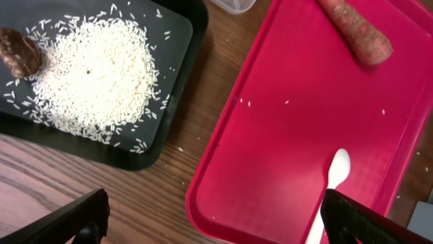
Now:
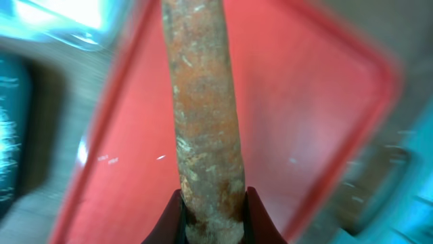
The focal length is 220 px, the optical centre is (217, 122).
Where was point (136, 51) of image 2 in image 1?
[265, 22]
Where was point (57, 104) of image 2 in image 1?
[202, 59]
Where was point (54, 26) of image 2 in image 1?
out of view
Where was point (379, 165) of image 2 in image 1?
out of view
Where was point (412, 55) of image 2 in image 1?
out of view
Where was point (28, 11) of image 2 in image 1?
out of view
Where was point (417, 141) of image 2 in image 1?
out of view
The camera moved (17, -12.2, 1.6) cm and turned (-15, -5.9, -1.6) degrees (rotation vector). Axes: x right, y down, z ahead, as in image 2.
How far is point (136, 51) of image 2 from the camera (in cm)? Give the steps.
Match in image 1: (265, 22)
Lens distortion: small
Without the rotation = (265, 22) rotated by (15, 5.9, 1.6) degrees = (305, -62)
Parallax in x = 305 - 136 = 169 px
Pixels from centre = 305 - 217 = 88 px
Depth = (focal length * move right - pixels from centre * move ahead) / parallax = (220 * 17 - 88 * 1.6) / 169 = (3740 - 140.8) / 169 = 3599.2 / 169 = 21.3 cm
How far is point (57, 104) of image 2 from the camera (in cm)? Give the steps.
Match in image 1: (202, 59)
Lens distortion: small
Without the rotation = (202, 59) rotated by (15, 5.9, 1.6) degrees = (227, -10)
Parallax in x = 227 - 57 = 170 px
Pixels from centre = 227 - 217 = 10 px
Depth = (focal length * move right - pixels from centre * move ahead) / parallax = (220 * 17 - 10 * 1.6) / 170 = (3740 - 16) / 170 = 3724 / 170 = 21.9 cm
